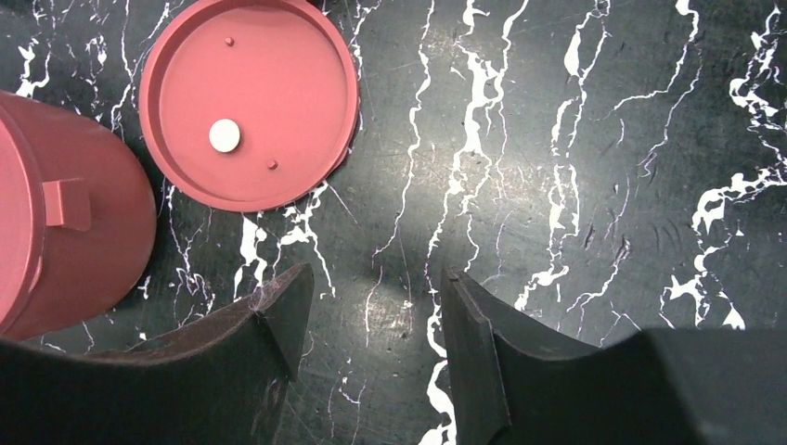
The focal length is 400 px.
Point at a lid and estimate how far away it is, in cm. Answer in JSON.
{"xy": [250, 95], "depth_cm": 26.6}
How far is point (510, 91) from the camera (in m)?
0.253
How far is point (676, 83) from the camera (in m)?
0.244
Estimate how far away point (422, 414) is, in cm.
26.3
